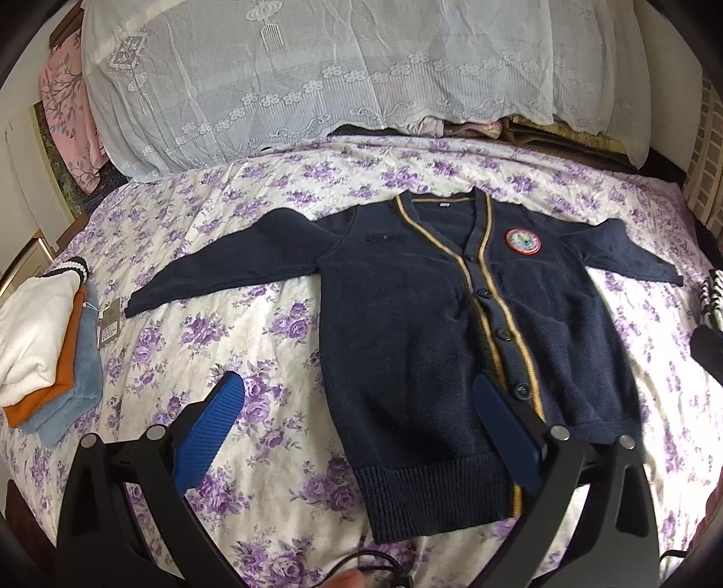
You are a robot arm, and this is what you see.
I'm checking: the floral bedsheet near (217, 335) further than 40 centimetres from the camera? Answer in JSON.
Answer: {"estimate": false}
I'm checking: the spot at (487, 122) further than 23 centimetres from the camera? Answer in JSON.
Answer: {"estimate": true}
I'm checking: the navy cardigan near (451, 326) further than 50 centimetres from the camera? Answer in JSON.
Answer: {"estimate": false}
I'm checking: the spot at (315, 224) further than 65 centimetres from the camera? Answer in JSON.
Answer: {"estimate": false}
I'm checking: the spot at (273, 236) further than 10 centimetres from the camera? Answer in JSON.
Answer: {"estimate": true}
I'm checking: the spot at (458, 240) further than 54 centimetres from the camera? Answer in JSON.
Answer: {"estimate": false}
